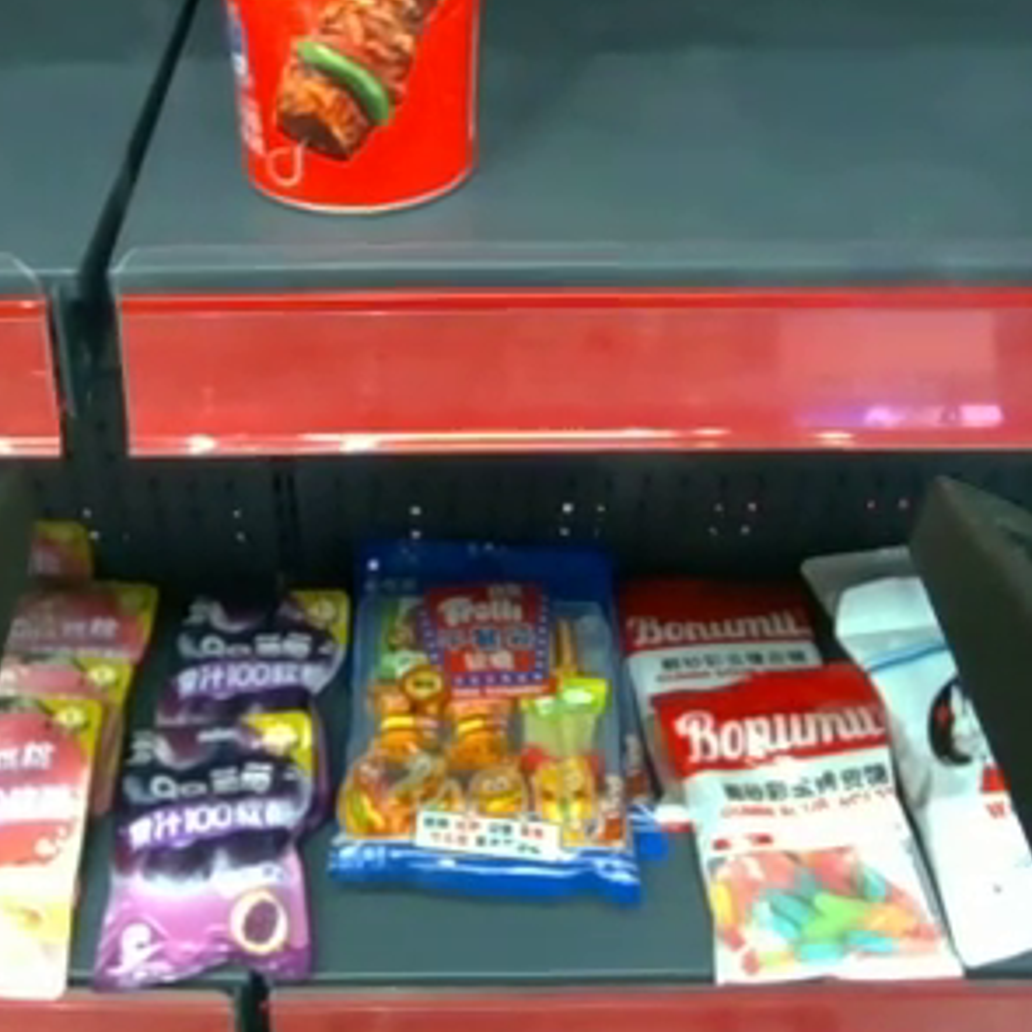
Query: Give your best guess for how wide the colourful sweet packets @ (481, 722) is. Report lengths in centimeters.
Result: 14.9 centimeters
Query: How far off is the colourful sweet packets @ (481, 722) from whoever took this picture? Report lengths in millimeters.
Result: 638 millimeters
